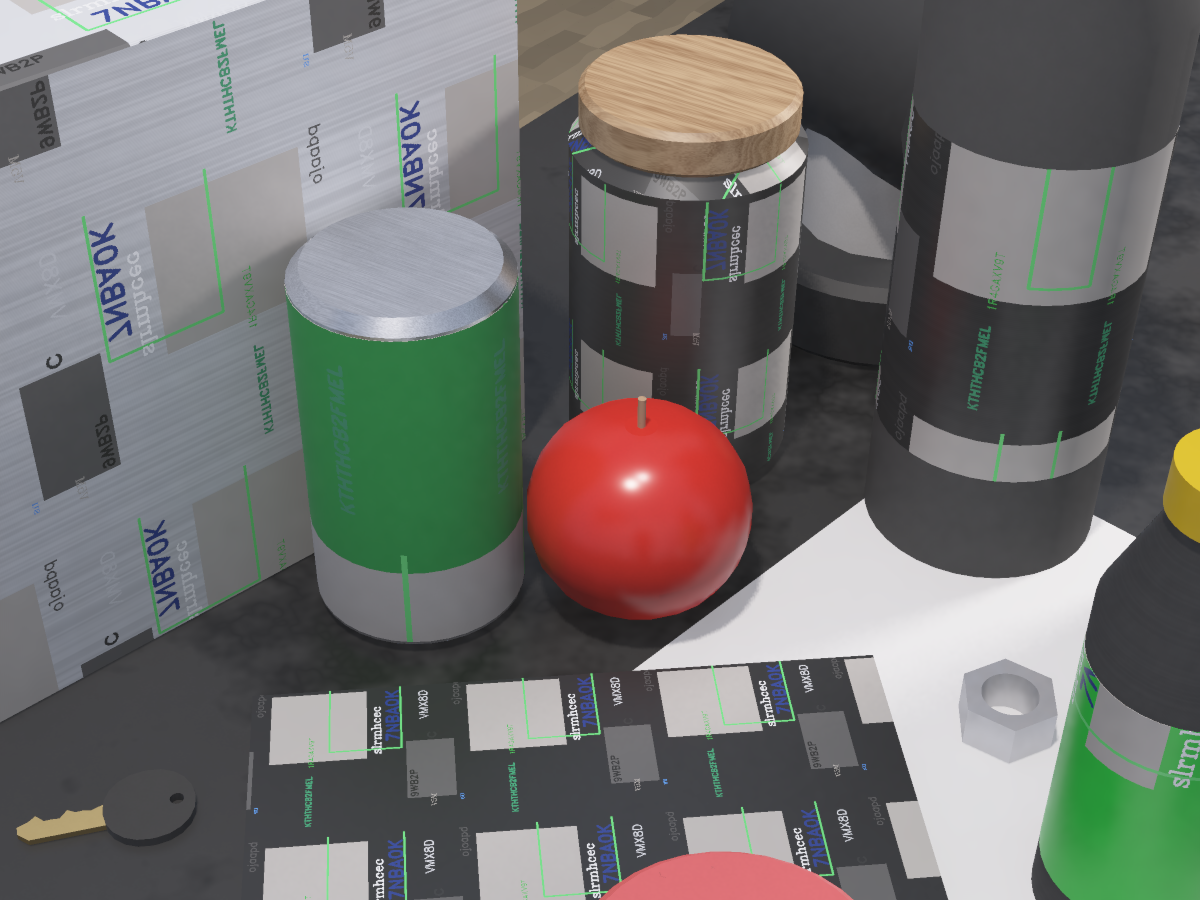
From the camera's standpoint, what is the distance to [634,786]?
523 millimetres

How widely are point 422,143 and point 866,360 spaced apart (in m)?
0.210

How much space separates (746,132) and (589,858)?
21.7 centimetres

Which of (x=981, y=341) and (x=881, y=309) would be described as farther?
(x=881, y=309)

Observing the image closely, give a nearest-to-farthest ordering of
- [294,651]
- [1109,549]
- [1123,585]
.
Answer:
[1123,585]
[294,651]
[1109,549]

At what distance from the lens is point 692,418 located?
0.577 meters

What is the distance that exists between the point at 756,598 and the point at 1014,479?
89 millimetres

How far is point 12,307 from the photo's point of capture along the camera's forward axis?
19.44 inches

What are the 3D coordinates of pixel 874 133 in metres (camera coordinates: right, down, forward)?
(0.094, -0.108, 0.648)

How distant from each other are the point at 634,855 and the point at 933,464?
0.167m

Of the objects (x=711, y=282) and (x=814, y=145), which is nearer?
(x=711, y=282)

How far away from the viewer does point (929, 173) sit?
1.786ft

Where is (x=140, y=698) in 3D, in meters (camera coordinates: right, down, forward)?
(-0.138, 0.075, 0.569)

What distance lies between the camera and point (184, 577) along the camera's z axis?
58.4 cm

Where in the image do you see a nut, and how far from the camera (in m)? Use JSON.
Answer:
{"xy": [1012, 694], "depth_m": 0.563}

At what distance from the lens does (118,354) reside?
525mm

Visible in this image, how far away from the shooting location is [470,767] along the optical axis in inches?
20.77

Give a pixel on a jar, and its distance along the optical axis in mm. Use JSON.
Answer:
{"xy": [687, 233], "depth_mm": 577}

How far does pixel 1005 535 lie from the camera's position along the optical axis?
60.1cm
